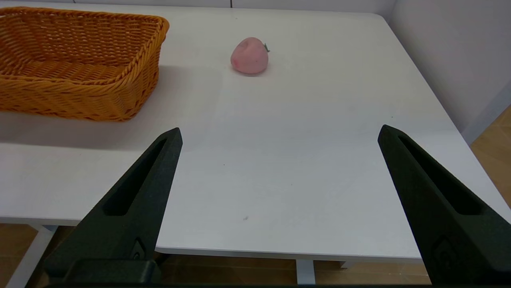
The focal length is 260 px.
To fit around the peach, the fingers should spread 5.9 cm.
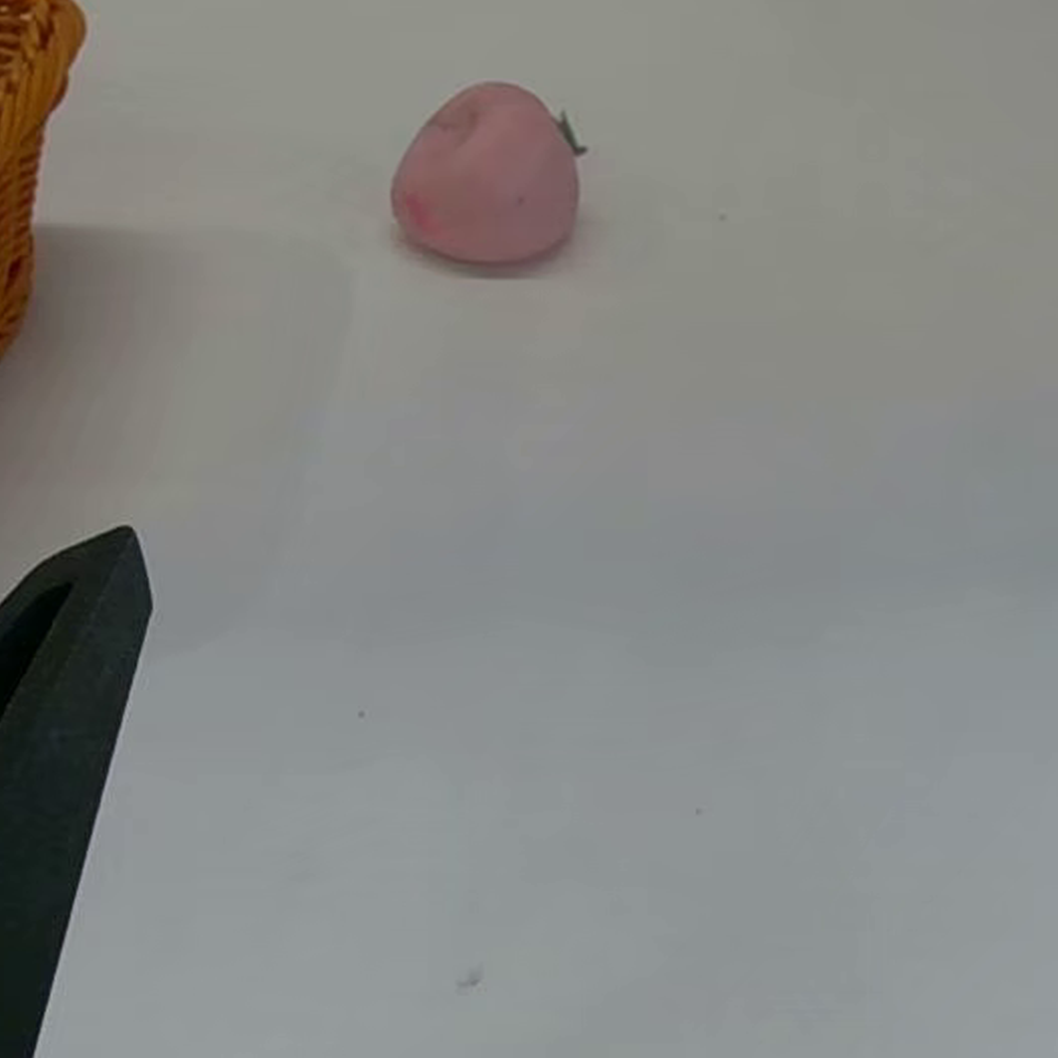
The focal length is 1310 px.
To fit around the pale-pink peach, the fingers should spread 5.8 cm.
